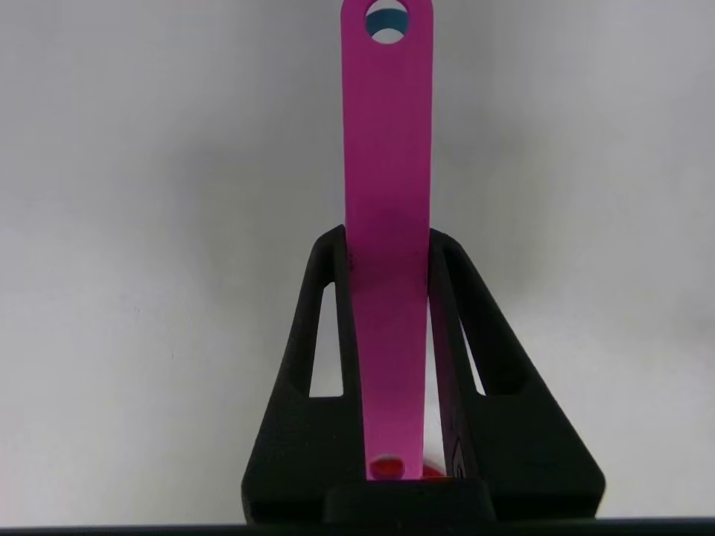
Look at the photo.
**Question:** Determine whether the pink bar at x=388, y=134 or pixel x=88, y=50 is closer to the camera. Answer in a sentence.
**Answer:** Between the pink bar at x=388, y=134 and pixel x=88, y=50, the one more in the foreground is the pink bar at x=388, y=134.

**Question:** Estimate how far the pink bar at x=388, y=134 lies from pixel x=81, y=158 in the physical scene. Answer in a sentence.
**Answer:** The distance from pixel x=81, y=158 to the pink bar at x=388, y=134 is 3.7in.

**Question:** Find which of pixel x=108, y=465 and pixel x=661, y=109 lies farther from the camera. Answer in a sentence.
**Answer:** In this photo, of pixel x=108, y=465 and pixel x=661, y=109, the more distant one is pixel x=108, y=465.

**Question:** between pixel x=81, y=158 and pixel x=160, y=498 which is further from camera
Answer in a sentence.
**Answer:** In this photo, of pixel x=81, y=158 and pixel x=160, y=498, the more distant one is pixel x=160, y=498.

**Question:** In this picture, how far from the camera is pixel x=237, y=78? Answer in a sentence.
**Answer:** The camera's distance to pixel x=237, y=78 comes out to 5.3in.

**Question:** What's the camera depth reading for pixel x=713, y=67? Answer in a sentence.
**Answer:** Looking through the camera, pixel x=713, y=67 is about 5.4in away.

